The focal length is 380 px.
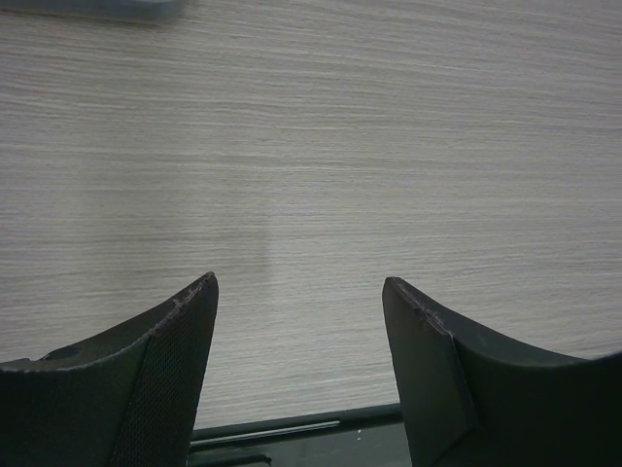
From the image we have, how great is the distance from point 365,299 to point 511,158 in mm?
218

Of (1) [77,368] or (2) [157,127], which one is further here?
(2) [157,127]

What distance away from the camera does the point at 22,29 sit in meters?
0.286

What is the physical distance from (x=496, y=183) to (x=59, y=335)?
422 millimetres

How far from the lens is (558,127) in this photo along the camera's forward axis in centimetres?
41.7

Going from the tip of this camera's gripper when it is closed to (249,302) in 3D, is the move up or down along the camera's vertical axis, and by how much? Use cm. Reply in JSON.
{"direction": "down", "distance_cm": 3.9}

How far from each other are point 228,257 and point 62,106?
17.4cm

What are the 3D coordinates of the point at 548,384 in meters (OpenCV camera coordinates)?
(0.031, 0.020, 0.050)

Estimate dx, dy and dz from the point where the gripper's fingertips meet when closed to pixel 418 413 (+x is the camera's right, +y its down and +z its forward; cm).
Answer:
(3.3, 3.1, -4.4)

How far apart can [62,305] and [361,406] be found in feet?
0.884

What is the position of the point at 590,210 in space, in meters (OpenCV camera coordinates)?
(0.316, -0.028, 0.428)

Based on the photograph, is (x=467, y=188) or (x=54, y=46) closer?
(x=54, y=46)

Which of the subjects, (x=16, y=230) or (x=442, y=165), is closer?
(x=16, y=230)

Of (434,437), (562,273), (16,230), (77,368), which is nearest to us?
(77,368)

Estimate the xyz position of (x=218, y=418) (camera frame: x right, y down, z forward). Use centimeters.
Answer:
(-8.0, 15.6, 32.3)

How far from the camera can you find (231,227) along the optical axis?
326 mm

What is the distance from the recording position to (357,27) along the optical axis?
0.356 metres

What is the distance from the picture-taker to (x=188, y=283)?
317 mm

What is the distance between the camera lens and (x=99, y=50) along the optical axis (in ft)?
0.984

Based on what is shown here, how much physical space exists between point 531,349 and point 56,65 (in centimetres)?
35.9

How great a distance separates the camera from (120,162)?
0.995ft

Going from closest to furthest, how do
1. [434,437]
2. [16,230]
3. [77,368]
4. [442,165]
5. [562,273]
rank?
1. [77,368]
2. [434,437]
3. [16,230]
4. [442,165]
5. [562,273]

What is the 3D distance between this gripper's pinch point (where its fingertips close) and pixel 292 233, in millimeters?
192

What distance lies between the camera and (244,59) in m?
0.329

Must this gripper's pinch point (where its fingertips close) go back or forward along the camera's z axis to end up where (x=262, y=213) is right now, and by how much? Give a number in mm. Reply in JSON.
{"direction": "forward", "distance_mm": 183}

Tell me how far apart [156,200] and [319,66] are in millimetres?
186

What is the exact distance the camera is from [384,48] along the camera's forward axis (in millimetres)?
363
